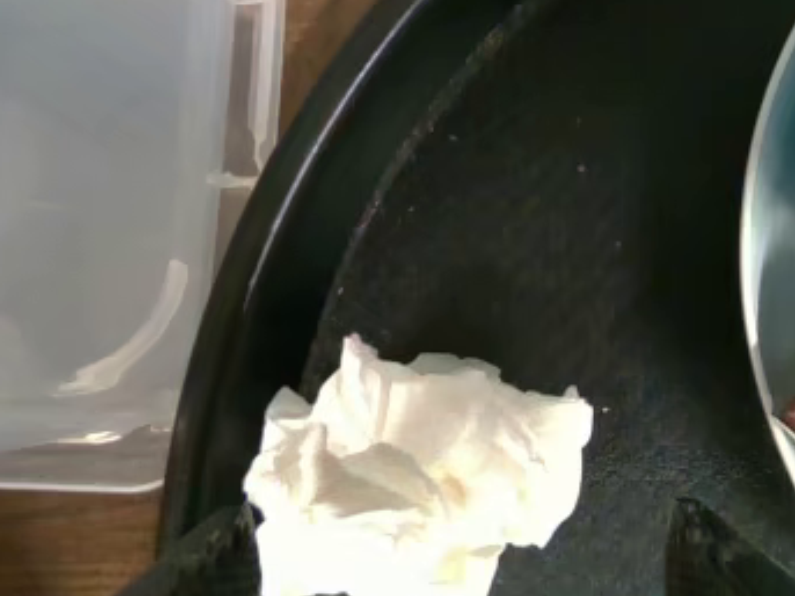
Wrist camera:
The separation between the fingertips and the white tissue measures 3 centimeters.
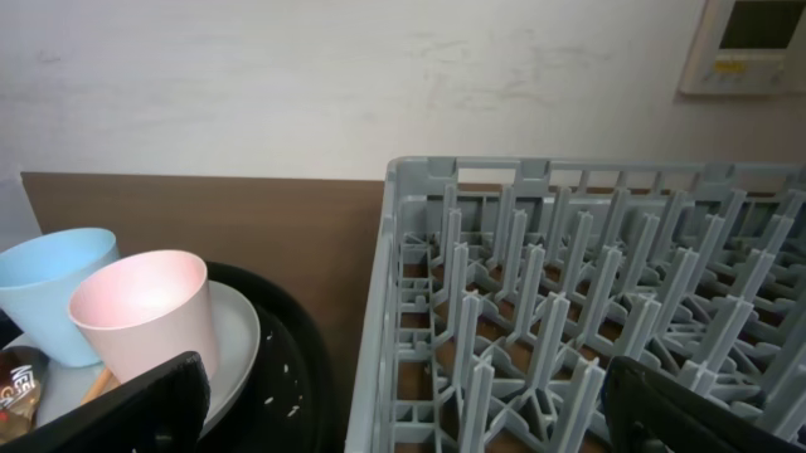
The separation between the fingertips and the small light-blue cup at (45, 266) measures 34 centimeters.
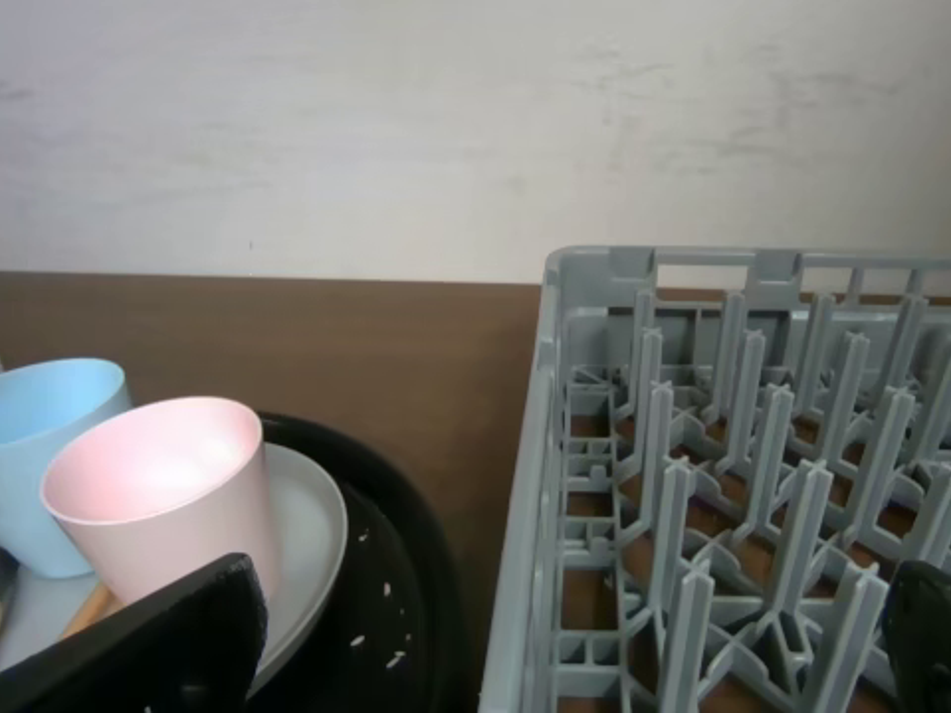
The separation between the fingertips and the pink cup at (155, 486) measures 26 centimeters.
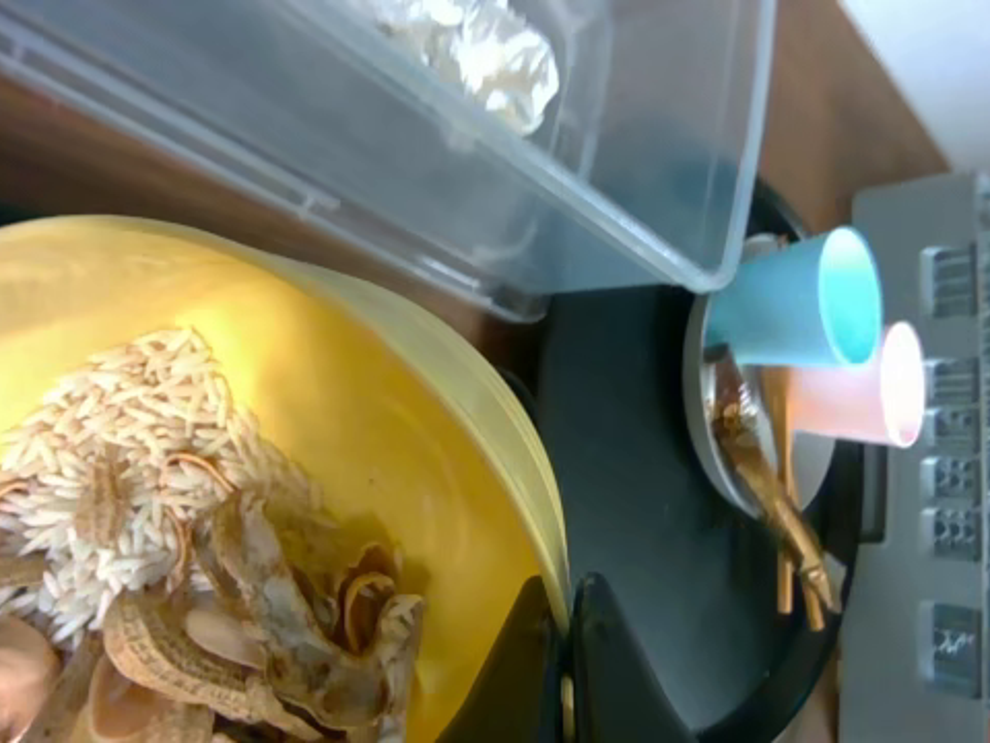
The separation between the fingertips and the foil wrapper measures 22 centimeters.
